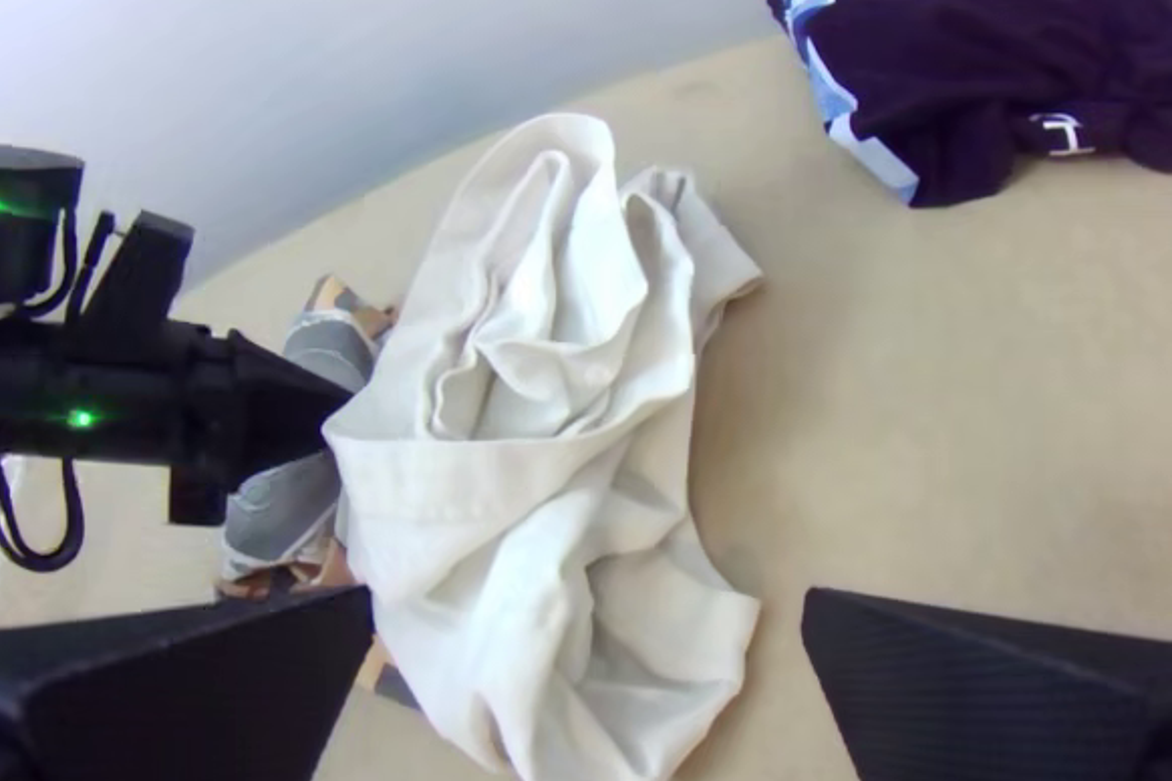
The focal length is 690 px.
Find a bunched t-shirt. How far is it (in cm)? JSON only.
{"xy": [532, 470], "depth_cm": 22.5}
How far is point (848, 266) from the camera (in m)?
0.30
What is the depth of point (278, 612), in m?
0.08
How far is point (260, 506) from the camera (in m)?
0.30
